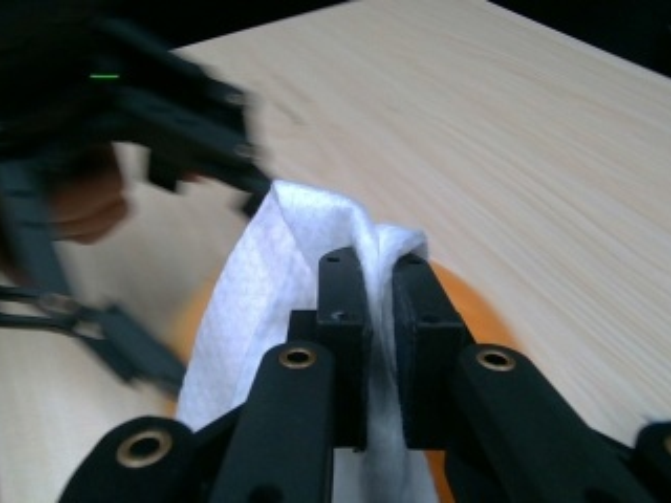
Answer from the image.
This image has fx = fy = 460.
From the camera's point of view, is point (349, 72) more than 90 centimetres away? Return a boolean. False
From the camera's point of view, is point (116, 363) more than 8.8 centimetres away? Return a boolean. True
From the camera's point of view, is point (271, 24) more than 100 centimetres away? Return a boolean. False
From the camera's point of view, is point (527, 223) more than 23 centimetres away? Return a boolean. True
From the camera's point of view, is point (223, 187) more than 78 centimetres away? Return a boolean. False
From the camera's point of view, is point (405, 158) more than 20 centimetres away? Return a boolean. True
